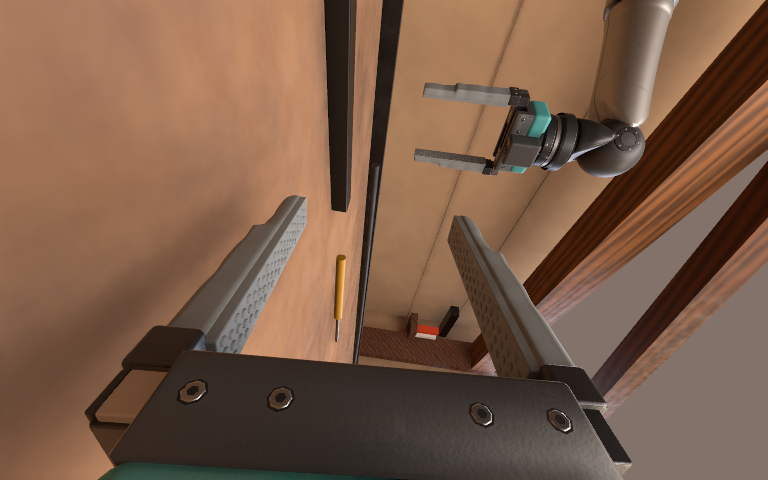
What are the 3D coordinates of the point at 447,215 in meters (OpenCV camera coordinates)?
(0.450, -0.174, 2.110)

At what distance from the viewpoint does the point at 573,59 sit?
1.33m

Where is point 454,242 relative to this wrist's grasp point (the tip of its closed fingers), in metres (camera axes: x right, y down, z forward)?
(0.040, 0.013, -0.009)

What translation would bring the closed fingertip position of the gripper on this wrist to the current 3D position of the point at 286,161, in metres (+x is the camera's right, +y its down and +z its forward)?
(-0.076, -0.052, 0.072)

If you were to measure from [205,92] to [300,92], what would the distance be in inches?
5.21

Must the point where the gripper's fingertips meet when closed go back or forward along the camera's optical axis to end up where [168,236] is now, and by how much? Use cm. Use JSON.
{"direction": "back", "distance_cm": 4.7}

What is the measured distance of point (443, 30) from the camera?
130.1 centimetres

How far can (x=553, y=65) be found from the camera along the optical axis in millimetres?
1354

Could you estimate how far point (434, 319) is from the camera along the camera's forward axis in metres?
3.28

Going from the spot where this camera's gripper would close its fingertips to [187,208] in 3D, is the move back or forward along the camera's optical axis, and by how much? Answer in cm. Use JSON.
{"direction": "back", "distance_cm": 3.8}

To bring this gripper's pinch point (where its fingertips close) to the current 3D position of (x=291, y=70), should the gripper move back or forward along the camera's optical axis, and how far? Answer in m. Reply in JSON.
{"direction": "forward", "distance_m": 0.053}

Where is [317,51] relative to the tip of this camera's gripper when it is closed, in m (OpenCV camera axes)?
(-0.059, -0.163, 0.108)

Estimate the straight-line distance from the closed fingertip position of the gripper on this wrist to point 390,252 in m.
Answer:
2.33

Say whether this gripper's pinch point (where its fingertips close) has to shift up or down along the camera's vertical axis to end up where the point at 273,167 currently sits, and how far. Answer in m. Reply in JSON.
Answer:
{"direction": "up", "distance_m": 0.041}

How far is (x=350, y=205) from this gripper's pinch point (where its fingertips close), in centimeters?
55.3

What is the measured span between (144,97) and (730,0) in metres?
1.94

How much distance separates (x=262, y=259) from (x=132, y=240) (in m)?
0.04

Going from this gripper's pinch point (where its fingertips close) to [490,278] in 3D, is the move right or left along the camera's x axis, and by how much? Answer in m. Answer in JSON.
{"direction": "right", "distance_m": 0.044}

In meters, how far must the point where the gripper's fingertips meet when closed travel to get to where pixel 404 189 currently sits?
1.84

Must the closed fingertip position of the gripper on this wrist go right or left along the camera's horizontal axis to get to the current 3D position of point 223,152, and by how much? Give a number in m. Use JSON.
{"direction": "left", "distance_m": 0.078}
